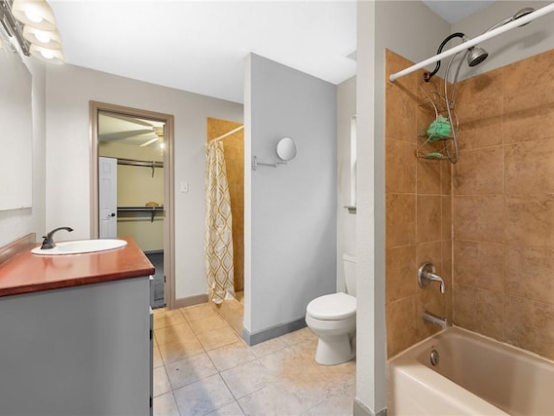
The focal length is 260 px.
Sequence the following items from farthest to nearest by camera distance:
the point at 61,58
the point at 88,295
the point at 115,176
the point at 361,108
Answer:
the point at 115,176 > the point at 61,58 > the point at 361,108 > the point at 88,295

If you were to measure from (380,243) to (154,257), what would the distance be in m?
5.46

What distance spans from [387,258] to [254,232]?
1091 mm

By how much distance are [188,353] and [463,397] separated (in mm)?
1781

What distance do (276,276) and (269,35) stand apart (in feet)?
6.07

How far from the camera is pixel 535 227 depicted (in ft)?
4.39

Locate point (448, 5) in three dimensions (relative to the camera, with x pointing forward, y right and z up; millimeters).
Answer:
(1528, 1021, 1203)

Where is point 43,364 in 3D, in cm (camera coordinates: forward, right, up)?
(89, -77, -52)

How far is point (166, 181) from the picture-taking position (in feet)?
8.97

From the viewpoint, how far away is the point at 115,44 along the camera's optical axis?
2021 millimetres

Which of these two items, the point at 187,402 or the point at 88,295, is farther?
the point at 187,402

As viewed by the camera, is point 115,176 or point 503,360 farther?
point 115,176

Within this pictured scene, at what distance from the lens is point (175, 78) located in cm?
255

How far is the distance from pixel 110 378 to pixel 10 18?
164 centimetres

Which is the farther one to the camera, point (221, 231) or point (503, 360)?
point (221, 231)

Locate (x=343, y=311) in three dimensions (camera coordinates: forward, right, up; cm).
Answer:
(181, 46, -72)

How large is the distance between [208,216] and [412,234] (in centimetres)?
192

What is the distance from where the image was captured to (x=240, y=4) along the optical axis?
5.23ft

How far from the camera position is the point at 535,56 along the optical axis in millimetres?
1334

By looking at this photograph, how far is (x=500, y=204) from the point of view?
146 centimetres

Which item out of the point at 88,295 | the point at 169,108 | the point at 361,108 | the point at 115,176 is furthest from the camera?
the point at 115,176

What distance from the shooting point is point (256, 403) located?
1508 mm

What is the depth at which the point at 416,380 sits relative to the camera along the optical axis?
118 cm
